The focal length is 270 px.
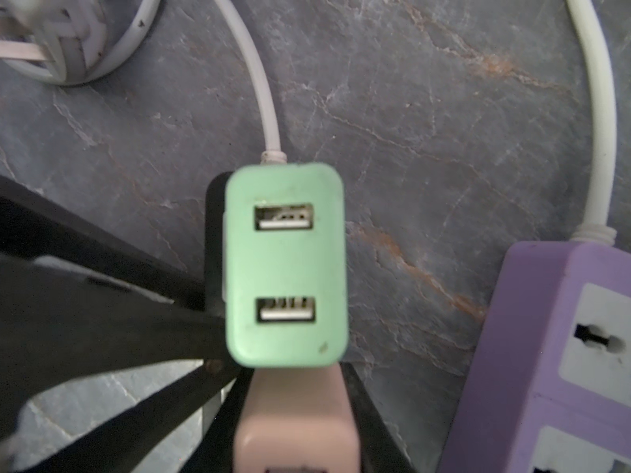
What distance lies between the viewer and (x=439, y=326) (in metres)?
0.13

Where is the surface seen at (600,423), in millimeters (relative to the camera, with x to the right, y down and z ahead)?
(99, 61, 103)

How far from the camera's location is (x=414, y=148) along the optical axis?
136 millimetres

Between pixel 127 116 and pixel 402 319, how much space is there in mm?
171

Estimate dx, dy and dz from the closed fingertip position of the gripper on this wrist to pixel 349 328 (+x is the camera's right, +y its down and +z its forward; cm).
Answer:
(2.4, -0.6, 3.6)

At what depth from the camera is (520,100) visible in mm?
138

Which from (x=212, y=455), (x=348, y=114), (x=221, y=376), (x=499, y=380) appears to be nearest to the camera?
(x=212, y=455)

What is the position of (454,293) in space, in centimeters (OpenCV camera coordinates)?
(6.6, 2.5, 13.4)

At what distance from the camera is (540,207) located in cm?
13.7

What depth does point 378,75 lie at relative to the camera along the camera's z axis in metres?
0.14

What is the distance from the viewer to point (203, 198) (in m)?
0.13

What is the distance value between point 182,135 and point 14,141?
9.3 centimetres

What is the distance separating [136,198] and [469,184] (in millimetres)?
167

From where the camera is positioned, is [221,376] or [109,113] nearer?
[221,376]

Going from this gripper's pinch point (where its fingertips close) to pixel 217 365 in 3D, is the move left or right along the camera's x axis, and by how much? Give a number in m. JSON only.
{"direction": "left", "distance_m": 0.024}

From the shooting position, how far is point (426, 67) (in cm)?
13.7

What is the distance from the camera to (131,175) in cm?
13.0

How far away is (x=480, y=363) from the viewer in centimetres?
12.7

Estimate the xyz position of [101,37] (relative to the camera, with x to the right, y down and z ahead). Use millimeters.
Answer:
(-102, -88, 116)

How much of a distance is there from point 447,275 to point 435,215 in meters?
0.03

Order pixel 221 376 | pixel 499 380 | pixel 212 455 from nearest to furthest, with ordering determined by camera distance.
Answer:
pixel 212 455
pixel 221 376
pixel 499 380

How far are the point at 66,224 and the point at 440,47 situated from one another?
17.4cm

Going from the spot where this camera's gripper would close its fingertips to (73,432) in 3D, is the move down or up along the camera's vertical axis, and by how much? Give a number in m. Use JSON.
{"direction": "down", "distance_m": 0.043}

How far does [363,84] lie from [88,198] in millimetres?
152

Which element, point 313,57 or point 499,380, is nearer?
point 499,380

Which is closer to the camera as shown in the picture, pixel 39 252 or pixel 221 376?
pixel 39 252

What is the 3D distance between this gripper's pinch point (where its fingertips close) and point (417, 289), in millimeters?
72
